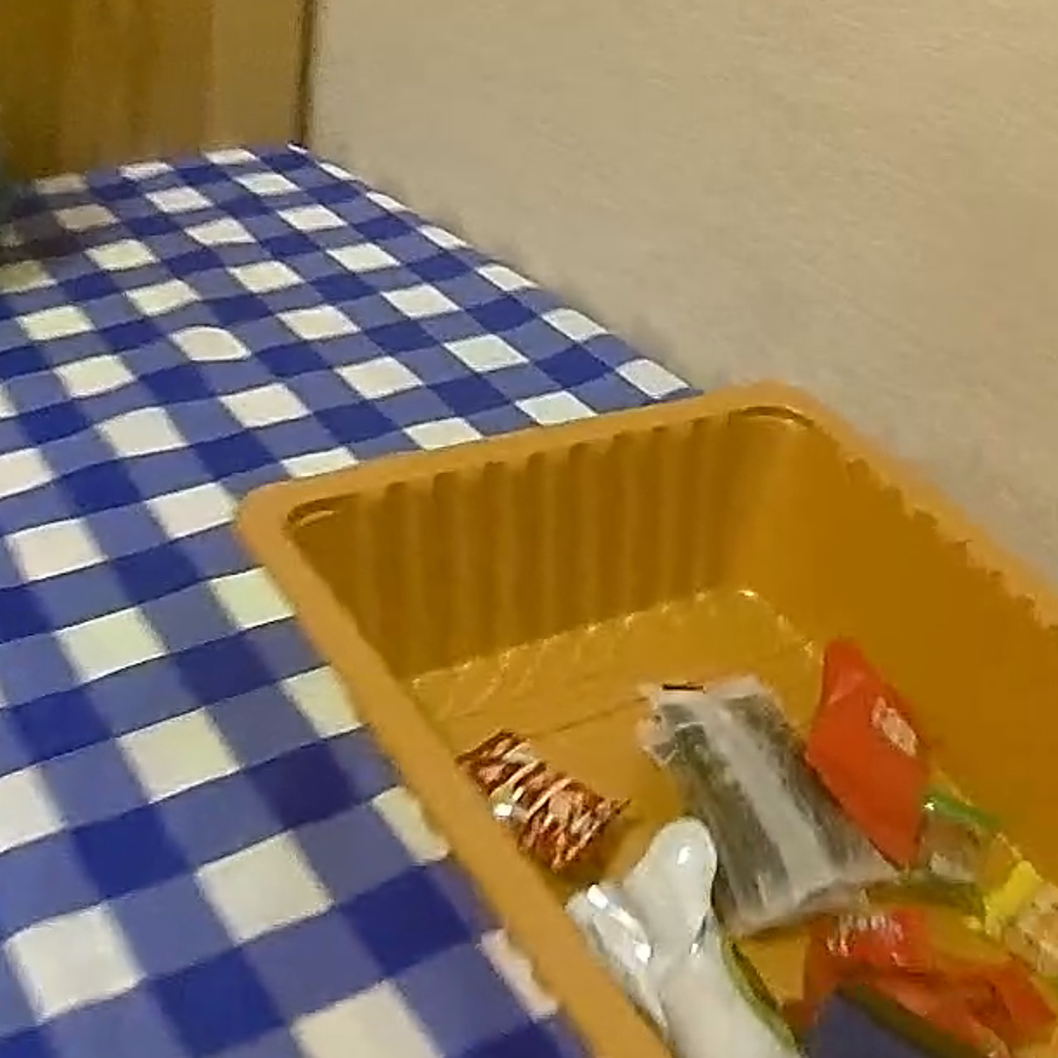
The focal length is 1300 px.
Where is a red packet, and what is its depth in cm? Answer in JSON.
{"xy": [870, 743], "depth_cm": 35.0}
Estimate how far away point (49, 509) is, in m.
0.457
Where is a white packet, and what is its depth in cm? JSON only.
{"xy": [714, 991], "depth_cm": 28.7}
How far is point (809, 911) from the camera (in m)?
0.321
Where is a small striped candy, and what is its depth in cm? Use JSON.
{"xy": [541, 795], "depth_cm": 34.5}
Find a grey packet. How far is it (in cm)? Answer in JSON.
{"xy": [748, 809], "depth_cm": 33.4}
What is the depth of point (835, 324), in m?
0.476
